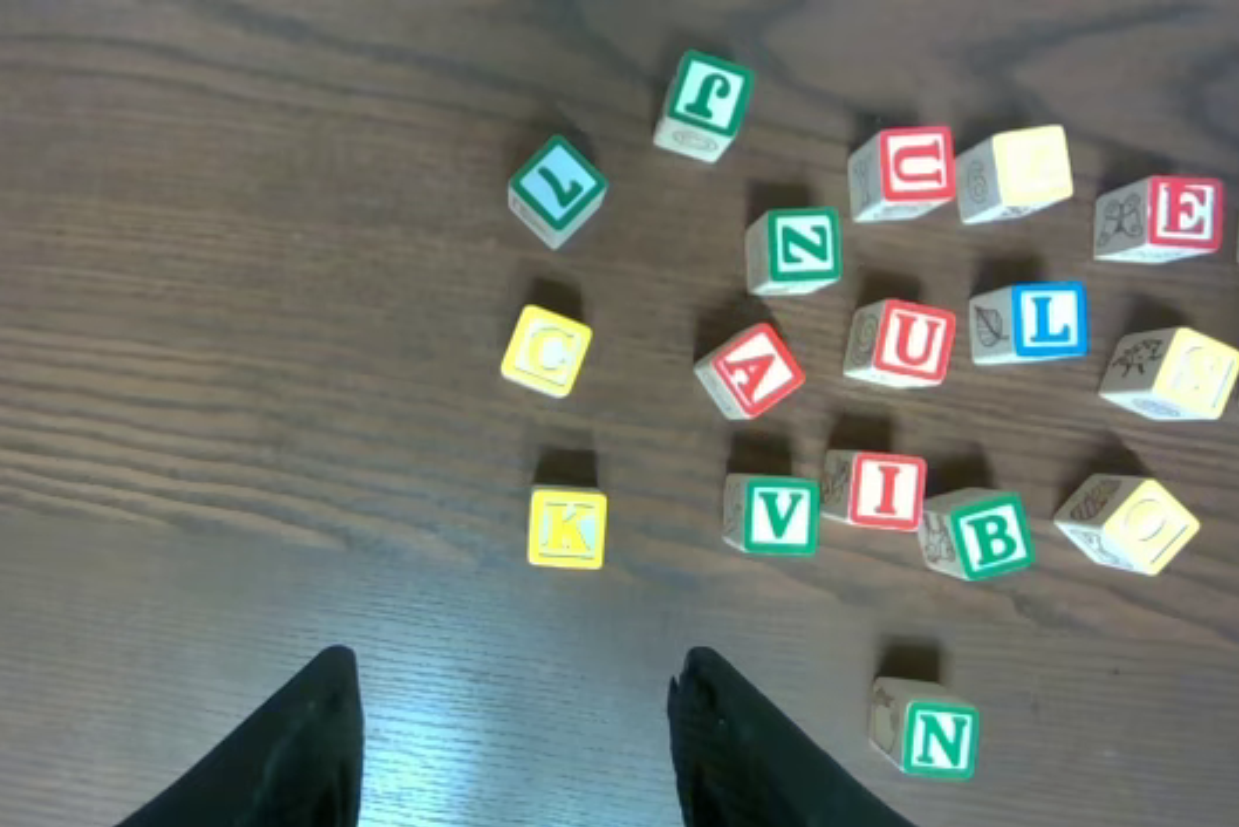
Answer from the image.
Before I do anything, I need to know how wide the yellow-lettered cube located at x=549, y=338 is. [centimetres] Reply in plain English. Roughly 2.9 centimetres.
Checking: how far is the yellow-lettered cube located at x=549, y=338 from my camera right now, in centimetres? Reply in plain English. It's about 30.8 centimetres away.
